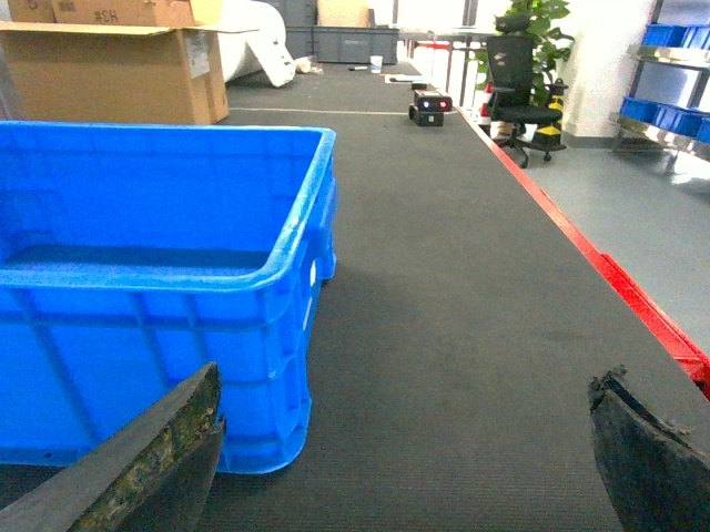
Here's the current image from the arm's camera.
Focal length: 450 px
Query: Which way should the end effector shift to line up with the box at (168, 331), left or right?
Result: Left
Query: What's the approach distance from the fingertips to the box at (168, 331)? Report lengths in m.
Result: 0.121m
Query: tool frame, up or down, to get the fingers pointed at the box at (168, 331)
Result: Down
